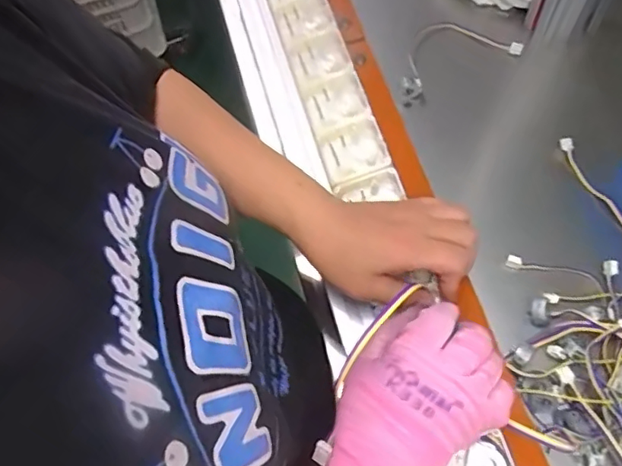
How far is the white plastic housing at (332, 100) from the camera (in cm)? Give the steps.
Opposite edges: (307, 116), (363, 90)
Actual size ≈ 5.4 cm
Size in the image = √((363 - 307)² + (116 - 90)²) = 62 px
Focal length ≈ 560 px
Depth = focal length × actual size / size in the image = 560 × 5.4 / 62 = 48.8 cm
